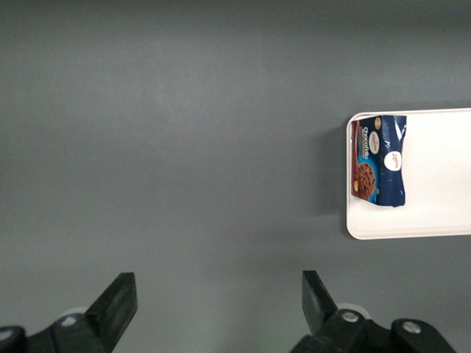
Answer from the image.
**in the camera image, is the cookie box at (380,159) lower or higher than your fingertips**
Higher.

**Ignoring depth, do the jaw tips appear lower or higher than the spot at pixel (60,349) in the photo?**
Higher.

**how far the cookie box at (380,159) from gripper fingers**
39.0 centimeters.

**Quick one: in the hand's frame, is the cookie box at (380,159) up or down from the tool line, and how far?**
Up by 3.5 centimeters.

